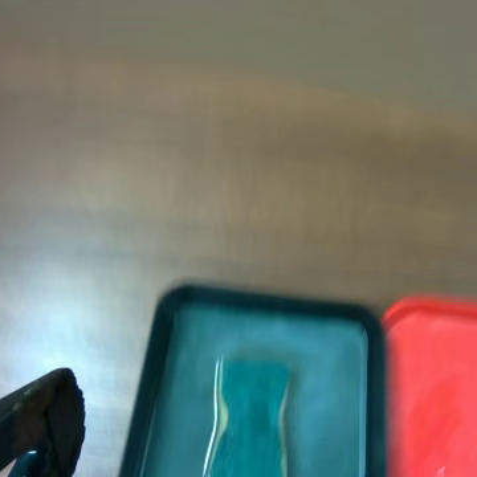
Q1. Which side of the fingers is the black rectangular tray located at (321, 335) on, and how far over?
A: left: 21 millimeters
B: right: 21 millimeters
A1. B

Q2. What forward distance along the tool axis separates the fingertips from the black rectangular tray?
A: 360 millimeters
B: 235 millimeters
A2. B

